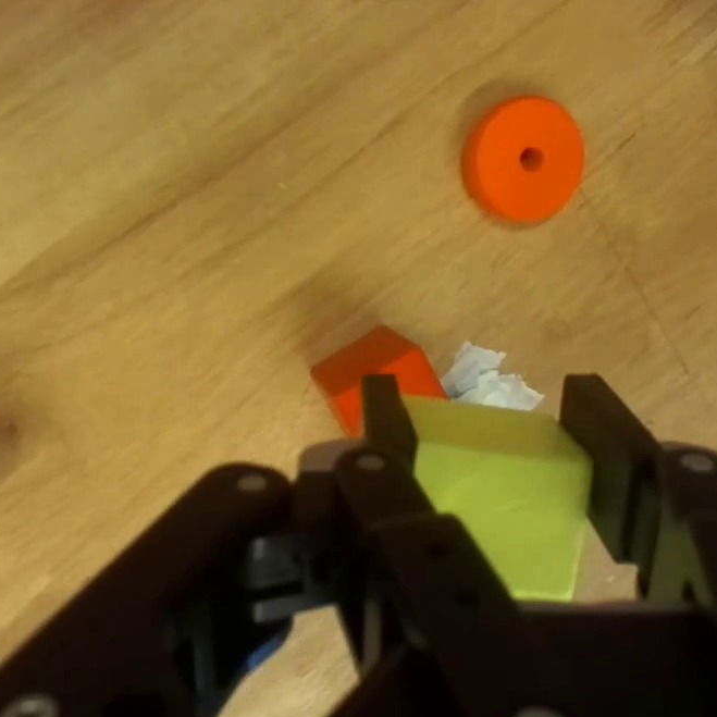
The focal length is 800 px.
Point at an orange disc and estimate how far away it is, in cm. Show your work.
Pixel: (523, 152)
Edges: (480, 205), (569, 115)
Apparent size = √((569 − 480)² + (205 − 115)²) = 127 px
Actual size ≈ 3.8 cm
Depth = focal length × actual size / apparent size = 800 × 3.8 / 127 = 23.9 cm
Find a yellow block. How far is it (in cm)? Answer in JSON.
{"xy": [504, 468], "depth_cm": 14.9}
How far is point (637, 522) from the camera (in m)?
0.131
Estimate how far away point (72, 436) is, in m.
0.231
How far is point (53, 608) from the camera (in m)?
0.240
